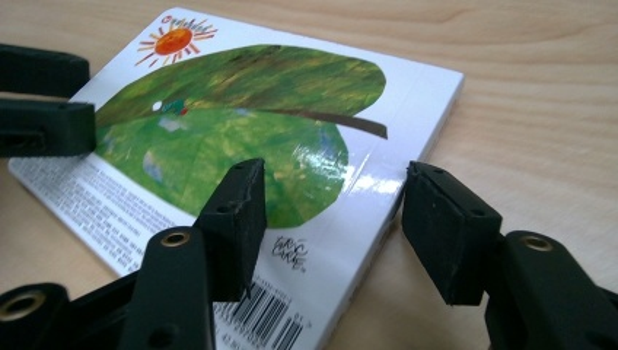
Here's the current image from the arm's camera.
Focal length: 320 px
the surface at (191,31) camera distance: 18 centimetres
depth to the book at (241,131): 12 centimetres
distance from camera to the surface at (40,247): 14 centimetres
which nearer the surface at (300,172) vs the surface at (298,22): the surface at (300,172)
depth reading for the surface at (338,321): 9 centimetres
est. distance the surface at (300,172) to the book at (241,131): 3 centimetres
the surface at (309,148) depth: 11 centimetres
